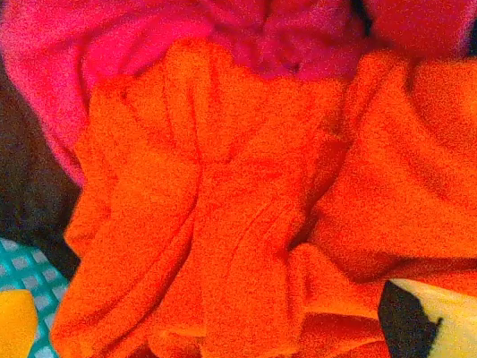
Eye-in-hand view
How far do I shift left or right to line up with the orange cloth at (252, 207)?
1.6 centimeters right.
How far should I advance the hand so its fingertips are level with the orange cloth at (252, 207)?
Roughly 3.7 centimeters.
